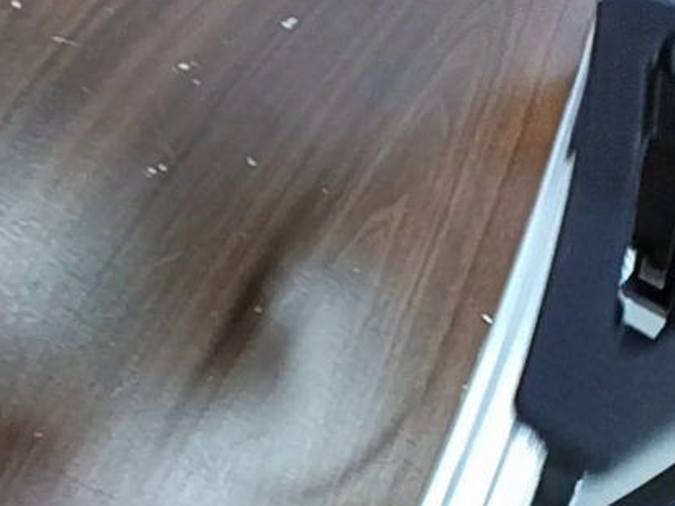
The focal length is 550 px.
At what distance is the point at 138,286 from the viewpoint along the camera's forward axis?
0.631ft

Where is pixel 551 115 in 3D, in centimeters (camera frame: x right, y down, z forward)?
(14.9, -10.0, 36.5)

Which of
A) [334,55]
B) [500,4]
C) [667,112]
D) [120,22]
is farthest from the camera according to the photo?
[500,4]

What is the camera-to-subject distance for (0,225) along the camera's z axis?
0.550 ft

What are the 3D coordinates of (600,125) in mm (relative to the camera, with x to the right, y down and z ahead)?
(37, -19, 72)

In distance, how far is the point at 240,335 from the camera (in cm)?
21.2

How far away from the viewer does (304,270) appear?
233 mm

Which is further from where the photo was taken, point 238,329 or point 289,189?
point 289,189

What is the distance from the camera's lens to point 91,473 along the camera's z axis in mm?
169

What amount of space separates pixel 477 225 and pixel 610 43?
0.225 m

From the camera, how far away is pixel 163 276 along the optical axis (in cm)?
19.9

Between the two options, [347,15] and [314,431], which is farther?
[347,15]

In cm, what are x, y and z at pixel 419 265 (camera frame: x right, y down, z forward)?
(4.0, 0.6, 27.0)

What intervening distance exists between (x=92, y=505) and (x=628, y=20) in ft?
0.670

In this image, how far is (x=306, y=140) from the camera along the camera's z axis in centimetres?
24.4

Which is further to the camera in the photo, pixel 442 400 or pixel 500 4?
pixel 500 4

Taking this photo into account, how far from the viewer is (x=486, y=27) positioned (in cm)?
34.1

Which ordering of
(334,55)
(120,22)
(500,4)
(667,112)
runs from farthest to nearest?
(500,4) > (334,55) > (120,22) > (667,112)

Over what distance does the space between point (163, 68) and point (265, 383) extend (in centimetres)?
13.4

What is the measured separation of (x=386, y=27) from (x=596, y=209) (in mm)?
249

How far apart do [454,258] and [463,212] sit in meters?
0.028

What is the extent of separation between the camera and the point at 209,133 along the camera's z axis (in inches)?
8.61

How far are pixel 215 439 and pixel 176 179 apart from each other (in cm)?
10.0
